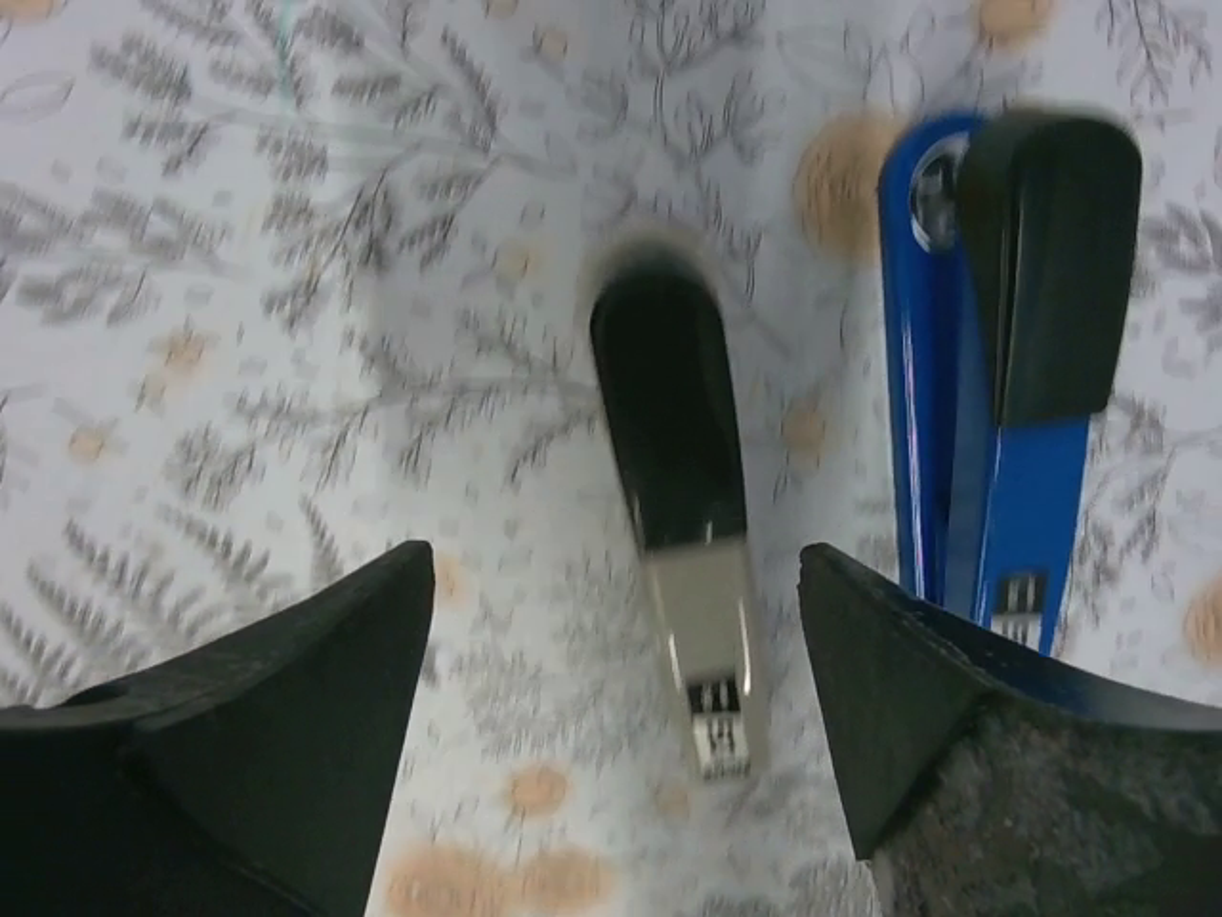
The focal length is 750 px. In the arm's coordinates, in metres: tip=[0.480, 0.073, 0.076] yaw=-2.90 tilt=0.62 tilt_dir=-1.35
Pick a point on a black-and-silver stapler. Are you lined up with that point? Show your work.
Black-and-silver stapler: pixel (676, 470)
Where the gripper would land if it went straight down: (614, 471)
Offset right in the image ≈ 0.013 m
Offset up in the image ≈ 0.014 m
Image right, in the arm's axes = (cos(yaw), sin(yaw)) = (cos(-2.90), sin(-2.90)) = (-0.971, -0.239)
Image up, in the arm's axes = (-sin(yaw), cos(yaw)) = (0.239, -0.971)
Move = offset right · image right + offset up · image up = 0.013 · (-0.971, -0.239) + 0.014 · (0.239, -0.971) = (-0.009, -0.017) m
Goal = tip + move = (0.480, 0.073) + (-0.009, -0.017) = (0.471, 0.056) m
Length of the move = √((-0.009)² + (-0.017)²) = 0.019 m
Lined up (within 0.02 m)? 0.019 < 0.02, so yes
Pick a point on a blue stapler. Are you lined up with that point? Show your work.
Blue stapler: pixel (993, 363)
Where the gripper would land if it went straight down: (614, 471)
Offset right in the image ≈ 0.082 m
Offset up in the image ≈ 0.036 m
Image right, in the arm's axes = (cos(yaw), sin(yaw)) = (cos(-2.90), sin(-2.90)) = (-0.971, -0.239)
Image up, in the arm's axes = (-sin(yaw), cos(yaw)) = (0.239, -0.971)
Move = offset right · image right + offset up · image up = 0.082 · (-0.971, -0.239) + 0.036 · (0.239, -0.971) = (-0.071, -0.055) m
Goal = tip + move = (0.480, 0.073) + (-0.071, -0.055) = (0.409, 0.018) m
Length of the move = √((-0.071)² + (-0.055)²) = 0.090 m
Lined up (within 0.02 m)? 0.090 ≥ 0.02, so no
